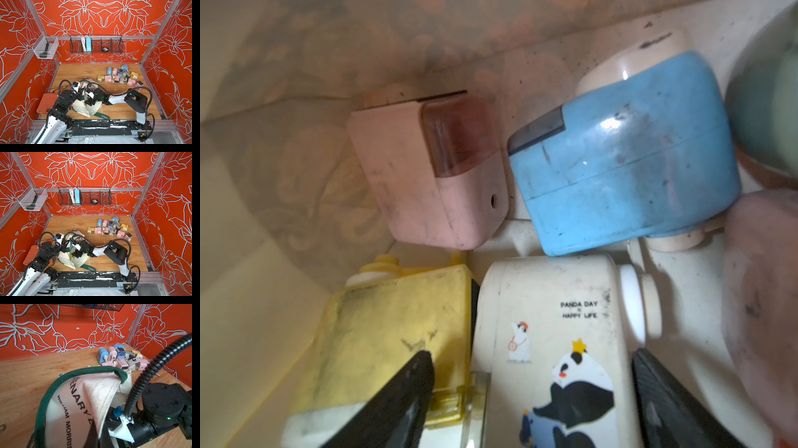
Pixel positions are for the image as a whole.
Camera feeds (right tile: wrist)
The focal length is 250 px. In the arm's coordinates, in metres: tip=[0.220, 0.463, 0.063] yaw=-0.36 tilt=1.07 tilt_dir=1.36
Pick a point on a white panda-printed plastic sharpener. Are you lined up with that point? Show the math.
White panda-printed plastic sharpener: at (555, 312)
Where the gripper would land, going straight down: (535, 364)
Error right in the image ≈ 0.009 m
Error up in the image ≈ 0.017 m
Image right, in the arm's axes = (cos(yaw), sin(yaw)) = (cos(-0.36), sin(-0.36)) = (0.936, -0.352)
Image up, in the arm's axes = (-sin(yaw), cos(yaw)) = (0.352, 0.936)
Move = error right · image right + error up · image up = 0.009 · (0.936, -0.352) + 0.017 · (0.352, 0.936) = (0.014, 0.013) m
New position = tip + move = (0.220, 0.463) + (0.014, 0.013) = (0.234, 0.476) m
Length of the move = √(0.014² + 0.013²) = 0.019 m
Lined up (within 0.02 m)? 0.019 < 0.02, so yes
